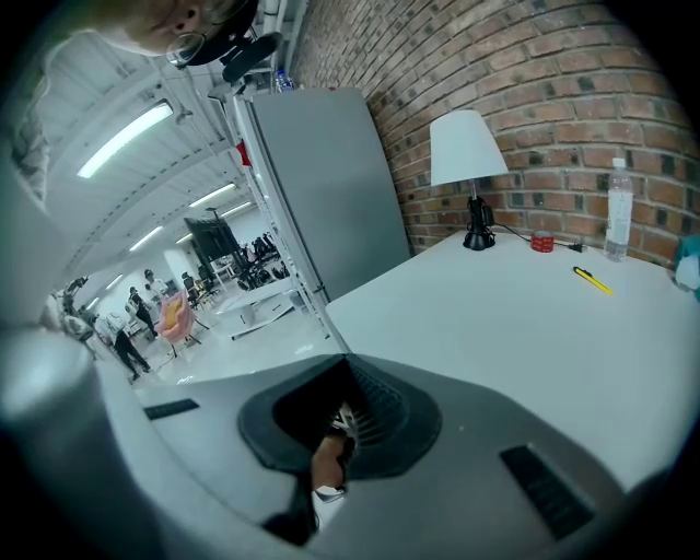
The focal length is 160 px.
Q1. Please tell me the depth of the white lamp at (469, 163) as seen from the camera.
[A] 28 centimeters [B] 17 centimeters [C] 47 centimeters [D] 80 centimeters
A1. [A] 28 centimeters

Q2. Depth reading at point (456, 357)?
[A] 7 centimeters [B] 18 centimeters [C] 11 centimeters [D] 29 centimeters
A2. [B] 18 centimeters

Q3. Farther one, point (280, 298) or point (237, 211)?
[A] point (237, 211) [B] point (280, 298)
A3. [A] point (237, 211)

